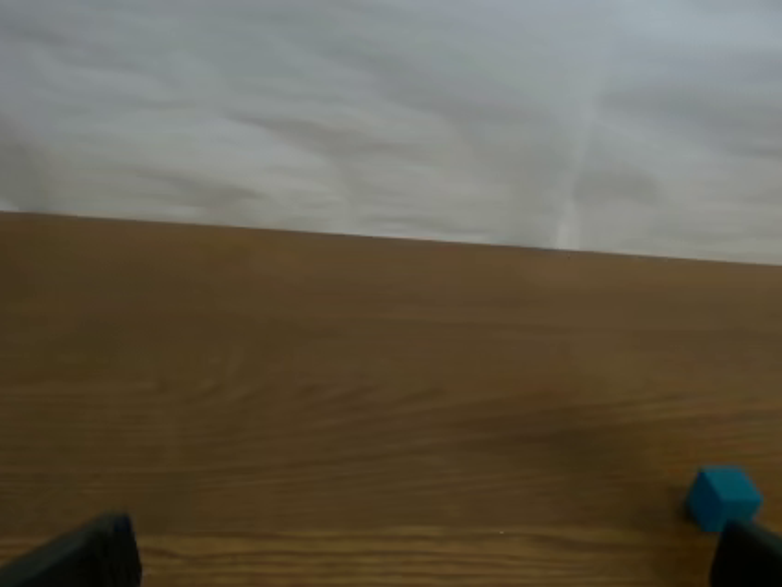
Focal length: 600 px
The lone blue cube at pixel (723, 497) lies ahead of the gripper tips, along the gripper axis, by 19.9 cm.
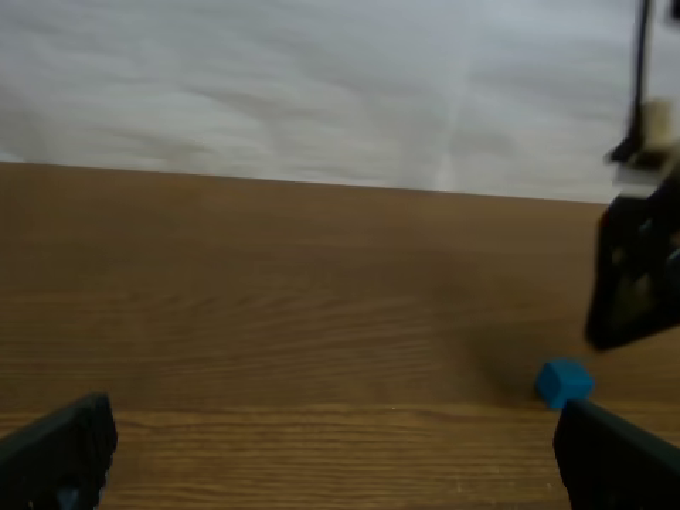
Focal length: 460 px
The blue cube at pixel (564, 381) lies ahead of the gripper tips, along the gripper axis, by 19.8 cm.
